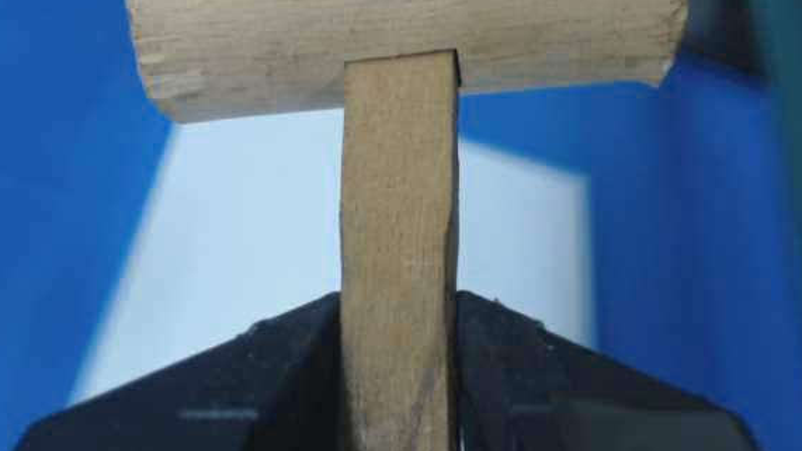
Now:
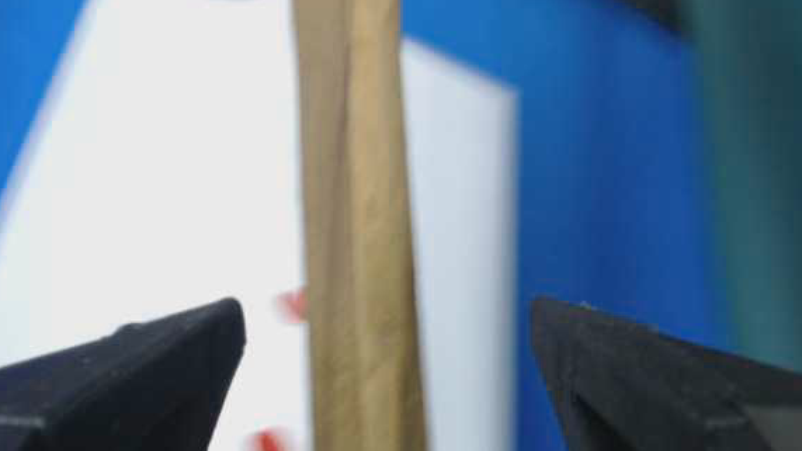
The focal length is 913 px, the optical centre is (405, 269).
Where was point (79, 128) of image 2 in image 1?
[157, 293]
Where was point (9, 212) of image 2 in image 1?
[96, 387]
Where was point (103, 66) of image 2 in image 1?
[174, 229]
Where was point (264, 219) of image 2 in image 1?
hidden
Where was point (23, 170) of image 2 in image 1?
[107, 343]
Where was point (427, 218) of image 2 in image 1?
hidden
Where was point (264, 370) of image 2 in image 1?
out of view
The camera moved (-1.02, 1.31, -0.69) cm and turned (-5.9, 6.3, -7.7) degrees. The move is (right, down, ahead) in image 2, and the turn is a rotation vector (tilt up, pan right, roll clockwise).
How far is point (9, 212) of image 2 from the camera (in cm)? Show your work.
In image 1: (96, 387)
Lens distortion: small
With the camera's turn undone = (96, 387) rotated by (5.9, -6.3, 7.7) degrees = (-26, 245)
Parallax in x = -26 − 9 = -35 px
Pixels from centre = -26 − 405 = -431 px
Depth = (focal length × move right − pixels from centre × move ahead) / parallax = (913 × (-1.02) − (-431) × (-0.69)) / (-35) = (-931.26 − 297.39) / (-35) = -1228.65 / (-35) = 35.1 cm
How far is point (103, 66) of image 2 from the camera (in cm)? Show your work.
In image 1: (174, 229)
Lens distortion: small
With the camera's turn undone = (174, 229) rotated by (5.9, -6.3, 7.7) degrees = (75, 92)
Parallax in x = 75 − 103 = -28 px
Pixels from centre = 75 − 405 = -330 px
Depth = (focal length × move right − pixels from centre × move ahead) / parallax = (913 × (-1.02) − (-330) × (-0.69)) / (-28) = (-931.26 − 227.7) / (-28) = -1158.96 / (-28) = 41.4 cm
